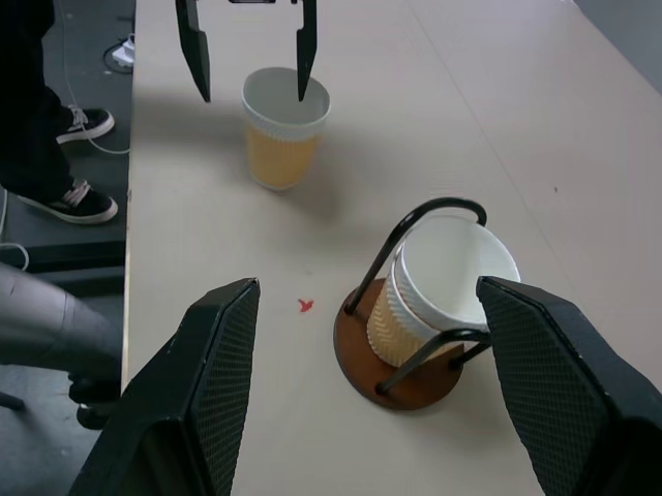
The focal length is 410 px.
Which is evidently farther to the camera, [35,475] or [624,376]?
[35,475]

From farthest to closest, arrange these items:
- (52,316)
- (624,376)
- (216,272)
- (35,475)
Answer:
1. (35,475)
2. (52,316)
3. (216,272)
4. (624,376)

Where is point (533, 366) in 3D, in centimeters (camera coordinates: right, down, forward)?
(4.0, 2.3, 7.8)

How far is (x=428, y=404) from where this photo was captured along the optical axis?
289 mm

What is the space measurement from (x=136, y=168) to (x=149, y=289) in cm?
12.1

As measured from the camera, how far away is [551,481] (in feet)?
0.234

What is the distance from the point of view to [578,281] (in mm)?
399

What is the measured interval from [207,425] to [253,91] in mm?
310

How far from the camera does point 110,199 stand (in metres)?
1.194

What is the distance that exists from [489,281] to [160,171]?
331mm

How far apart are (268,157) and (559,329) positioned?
0.964 ft

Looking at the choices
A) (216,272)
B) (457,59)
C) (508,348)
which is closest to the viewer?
(508,348)

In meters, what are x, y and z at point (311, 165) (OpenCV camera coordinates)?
(-0.014, -0.082, 0.405)

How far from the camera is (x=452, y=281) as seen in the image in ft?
0.753

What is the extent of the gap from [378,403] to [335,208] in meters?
0.177

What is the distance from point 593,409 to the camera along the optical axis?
0.061m

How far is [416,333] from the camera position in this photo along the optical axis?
23.8 cm

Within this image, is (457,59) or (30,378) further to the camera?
(30,378)

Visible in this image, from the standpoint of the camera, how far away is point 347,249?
1.183 feet

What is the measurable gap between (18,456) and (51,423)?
7.8 cm

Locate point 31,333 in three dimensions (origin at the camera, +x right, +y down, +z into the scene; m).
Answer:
(-0.319, 0.092, 0.439)

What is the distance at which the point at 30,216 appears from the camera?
3.763 feet

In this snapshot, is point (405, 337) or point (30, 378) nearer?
point (405, 337)
